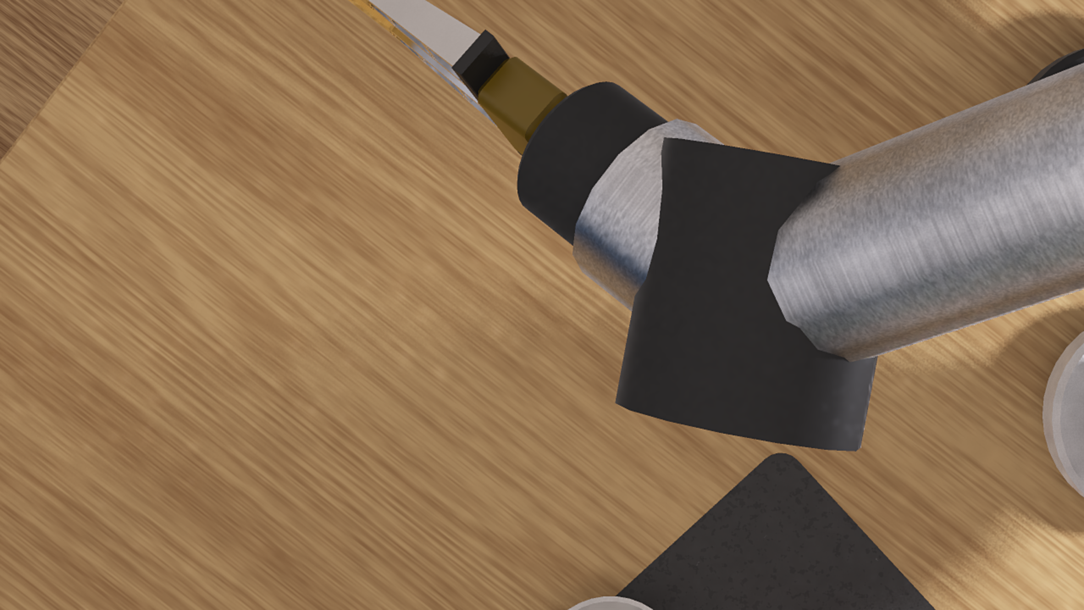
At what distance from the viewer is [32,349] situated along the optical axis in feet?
4.691

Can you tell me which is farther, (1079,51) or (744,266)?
(1079,51)

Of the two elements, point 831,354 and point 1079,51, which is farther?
point 1079,51

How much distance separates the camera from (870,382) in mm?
935

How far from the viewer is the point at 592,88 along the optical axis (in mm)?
978

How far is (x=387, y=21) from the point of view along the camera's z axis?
1061mm

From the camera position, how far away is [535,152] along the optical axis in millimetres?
971

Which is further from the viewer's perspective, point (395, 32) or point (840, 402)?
point (395, 32)

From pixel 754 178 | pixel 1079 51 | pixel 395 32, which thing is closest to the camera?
pixel 754 178

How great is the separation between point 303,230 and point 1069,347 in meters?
0.464

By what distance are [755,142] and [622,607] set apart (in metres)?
0.289

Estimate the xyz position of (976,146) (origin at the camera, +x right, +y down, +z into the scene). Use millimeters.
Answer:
(155, -56, 843)

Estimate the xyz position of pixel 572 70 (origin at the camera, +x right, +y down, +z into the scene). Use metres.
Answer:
(0.018, -0.140, 1.421)

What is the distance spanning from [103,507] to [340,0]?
0.338 m

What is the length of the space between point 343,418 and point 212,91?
0.694 ft

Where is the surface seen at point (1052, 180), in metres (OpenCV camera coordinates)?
(0.176, -0.043, 0.819)

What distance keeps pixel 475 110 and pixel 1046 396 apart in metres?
0.382

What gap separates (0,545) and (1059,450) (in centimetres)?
63.7

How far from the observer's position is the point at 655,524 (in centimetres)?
143.4

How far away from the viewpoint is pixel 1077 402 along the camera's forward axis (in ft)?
4.573

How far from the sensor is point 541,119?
3.205 feet

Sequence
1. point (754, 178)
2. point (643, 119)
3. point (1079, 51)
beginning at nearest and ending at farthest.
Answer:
point (754, 178)
point (643, 119)
point (1079, 51)

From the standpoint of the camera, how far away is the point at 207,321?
1.429 meters
